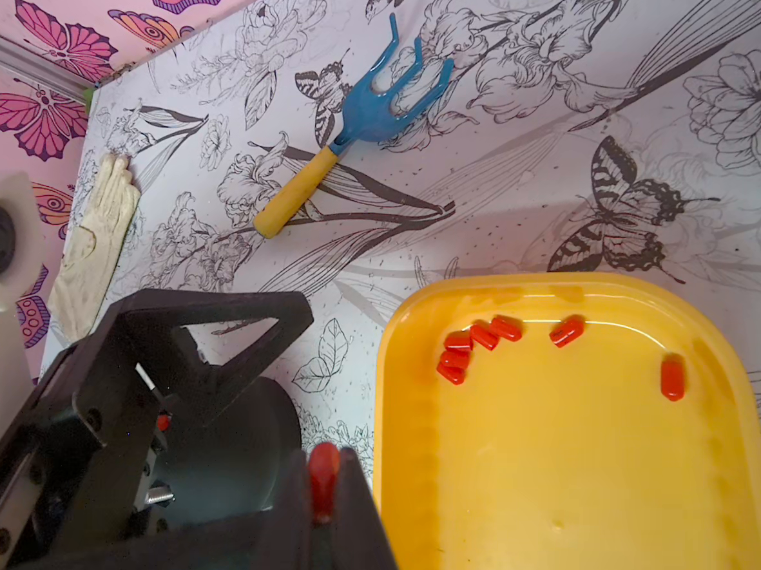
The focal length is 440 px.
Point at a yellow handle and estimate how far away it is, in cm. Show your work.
Location: (290, 197)
Edges: (260, 232), (332, 151)
Size in the image = sqrt((332 - 260)**2 + (232 - 151)**2) = 108 px
Actual size ~ 9.7 cm
Distance = focal length * actual size / size in the image = 440 * 9.7 / 108 = 39.5 cm
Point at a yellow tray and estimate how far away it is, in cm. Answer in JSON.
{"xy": [570, 495], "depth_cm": 24.5}
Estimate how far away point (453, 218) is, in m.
0.32
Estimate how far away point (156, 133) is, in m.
0.61
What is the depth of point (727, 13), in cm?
25.1
